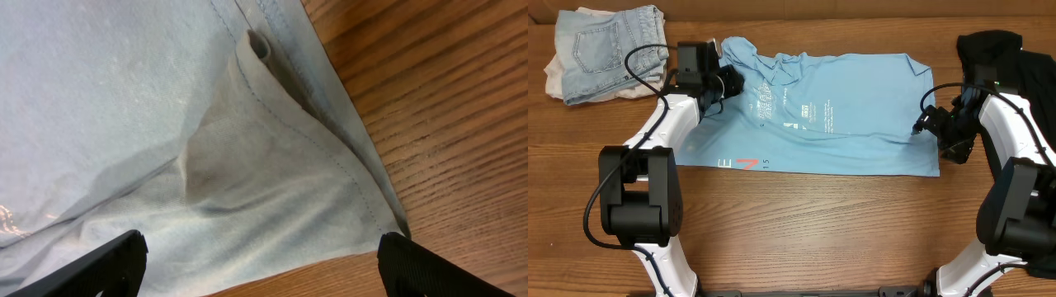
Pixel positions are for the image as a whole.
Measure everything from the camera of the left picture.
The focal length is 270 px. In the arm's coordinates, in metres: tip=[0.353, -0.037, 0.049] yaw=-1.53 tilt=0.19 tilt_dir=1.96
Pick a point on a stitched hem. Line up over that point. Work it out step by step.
Stitched hem: at (330, 157)
Spot straight below the gripper: (279, 171)
Offset right in the image ≈ 0.024 m
Offset up in the image ≈ 0.009 m
Image right, in the arm's axes = (cos(yaw), sin(yaw)) = (cos(-1.53), sin(-1.53)) = (0.041, -0.999)
Image up, in the arm's axes = (-sin(yaw), cos(yaw)) = (0.999, 0.041)
Move = offset right × image right + offset up × image up = 0.024 × (0.041, -0.999) + 0.009 × (0.999, 0.041) = (0.010, -0.024) m
Target = tip + move = (0.353, -0.037) + (0.010, -0.024) = (0.363, -0.061) m
Distance to move = √(0.010² + (-0.024)²) = 0.026 m
Lined up already (within 0.02 m)? 0.026 ≥ 0.02, so no
